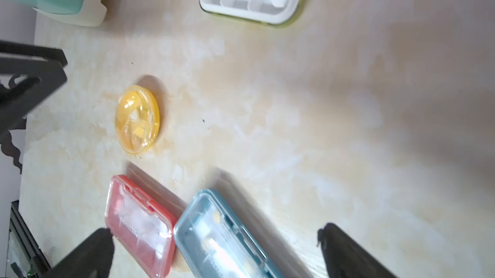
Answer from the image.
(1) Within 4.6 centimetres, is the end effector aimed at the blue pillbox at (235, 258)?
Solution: no
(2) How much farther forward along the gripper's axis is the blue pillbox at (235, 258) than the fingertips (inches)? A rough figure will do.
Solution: 2 inches
